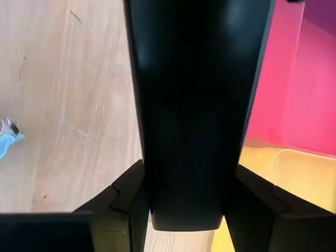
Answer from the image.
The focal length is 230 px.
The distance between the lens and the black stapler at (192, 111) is 6.4 cm.
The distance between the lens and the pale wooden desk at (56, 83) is 18.5 cm.
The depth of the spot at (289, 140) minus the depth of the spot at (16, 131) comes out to 15.5 cm.
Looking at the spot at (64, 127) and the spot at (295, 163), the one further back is the spot at (295, 163).
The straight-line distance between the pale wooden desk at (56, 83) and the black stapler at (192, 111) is 16.0 cm.
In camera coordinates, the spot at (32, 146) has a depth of 17.9 cm.
